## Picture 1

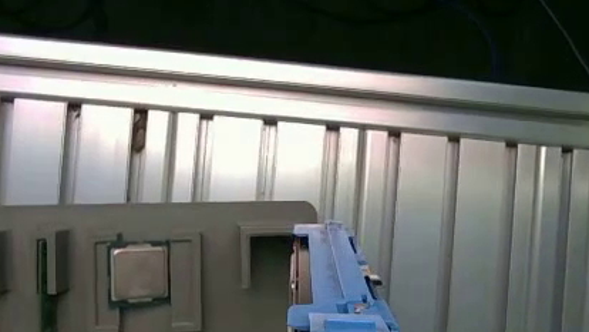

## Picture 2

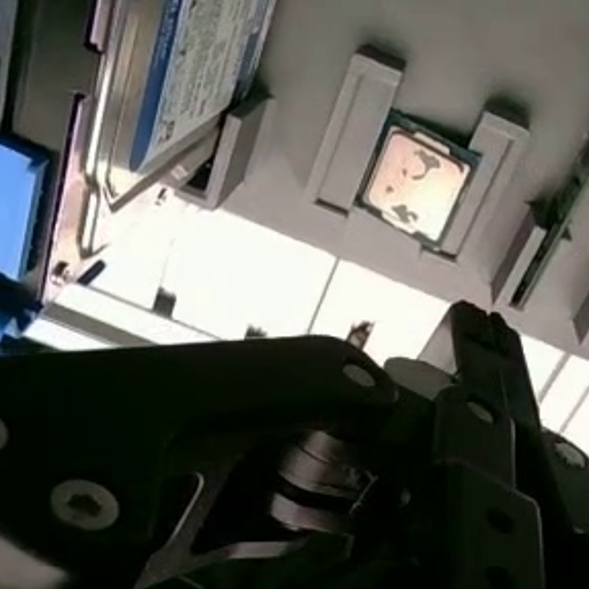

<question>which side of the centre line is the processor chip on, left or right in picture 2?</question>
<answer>right</answer>
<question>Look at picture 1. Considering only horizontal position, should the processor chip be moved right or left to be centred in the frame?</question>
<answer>right</answer>
